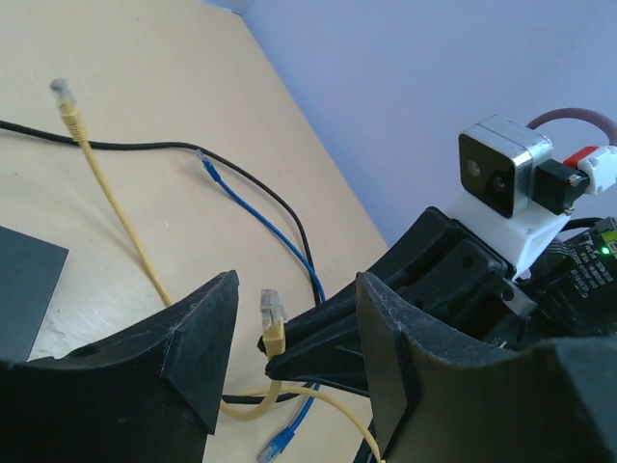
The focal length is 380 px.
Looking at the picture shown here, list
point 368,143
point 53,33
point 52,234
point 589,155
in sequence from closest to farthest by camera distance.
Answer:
point 589,155
point 52,234
point 53,33
point 368,143

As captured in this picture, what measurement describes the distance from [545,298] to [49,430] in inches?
9.85

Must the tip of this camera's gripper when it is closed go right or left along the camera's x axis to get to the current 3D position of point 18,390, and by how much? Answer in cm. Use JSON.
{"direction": "left", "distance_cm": 2.8}

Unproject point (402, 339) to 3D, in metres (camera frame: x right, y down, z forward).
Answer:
(0.020, 0.022, 0.082)

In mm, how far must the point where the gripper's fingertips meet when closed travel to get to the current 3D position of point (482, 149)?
116

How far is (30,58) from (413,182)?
61.8 cm

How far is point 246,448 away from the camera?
0.335 meters

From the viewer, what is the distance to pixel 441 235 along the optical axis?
0.203 metres

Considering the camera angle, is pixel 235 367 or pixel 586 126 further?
pixel 586 126

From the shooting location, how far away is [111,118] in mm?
396

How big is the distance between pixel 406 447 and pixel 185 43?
0.632 metres

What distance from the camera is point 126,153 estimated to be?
39.0 centimetres

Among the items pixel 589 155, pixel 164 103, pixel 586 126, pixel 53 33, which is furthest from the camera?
pixel 586 126

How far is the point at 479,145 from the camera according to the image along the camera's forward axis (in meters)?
0.188

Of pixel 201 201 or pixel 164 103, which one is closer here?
pixel 201 201

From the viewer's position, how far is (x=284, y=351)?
185 millimetres

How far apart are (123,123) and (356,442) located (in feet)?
1.467

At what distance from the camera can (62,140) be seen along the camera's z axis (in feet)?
1.109

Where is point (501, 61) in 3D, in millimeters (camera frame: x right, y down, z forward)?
(320, -295, 627)

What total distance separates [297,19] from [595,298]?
29.04 inches

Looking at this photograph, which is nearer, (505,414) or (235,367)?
(505,414)

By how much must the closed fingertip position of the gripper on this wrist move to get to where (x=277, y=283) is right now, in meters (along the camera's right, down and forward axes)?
(-0.037, 0.041, 0.322)

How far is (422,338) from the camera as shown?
3.18 inches

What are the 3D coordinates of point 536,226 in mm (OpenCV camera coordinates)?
(114, -5, 190)

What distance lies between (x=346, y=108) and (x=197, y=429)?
738 millimetres

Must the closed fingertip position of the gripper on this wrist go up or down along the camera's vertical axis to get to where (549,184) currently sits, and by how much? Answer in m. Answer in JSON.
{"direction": "up", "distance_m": 0.041}

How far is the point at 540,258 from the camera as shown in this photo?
23.2 centimetres
